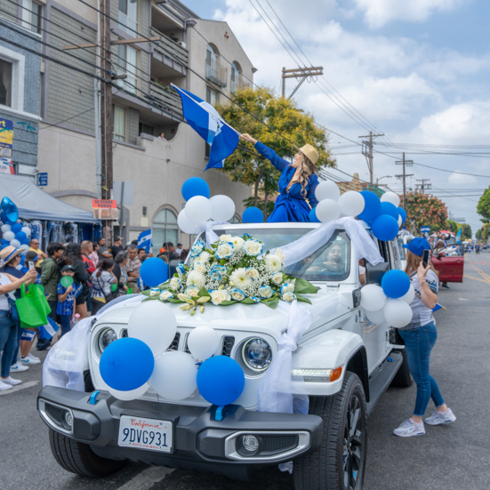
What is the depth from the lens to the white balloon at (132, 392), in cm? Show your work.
Edges: (108, 391), (149, 387)
True size across the view ≈ 22.8 cm
Apparent size = √((149 - 108)² + (391 - 387)²) = 41 px
Focal length ≈ 480 px
Depth = focal length × true size / apparent size = 480 × 22.8 / 41 = 266.9 cm
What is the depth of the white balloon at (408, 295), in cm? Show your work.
Edges: (412, 284), (401, 299)
True size across the view ≈ 16.2 cm
Apparent size = √((412 - 401)² + (299 - 284)²) = 19 px
Depth = focal length × true size / apparent size = 480 × 16.2 / 19 = 409.3 cm
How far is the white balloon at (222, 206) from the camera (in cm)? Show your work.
Edges: (222, 194), (222, 221)
True size across the view ≈ 28.2 cm
Apparent size = 221 - 194 = 27 px
Depth = focal length × true size / apparent size = 480 × 28.2 / 27 = 501.3 cm
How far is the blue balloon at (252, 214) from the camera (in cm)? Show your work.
Edges: (241, 216), (263, 216)
True size across the view ≈ 26.0 cm
Apparent size = 263 - 241 = 22 px
Depth = focal length × true size / apparent size = 480 × 26.0 / 22 = 567.3 cm
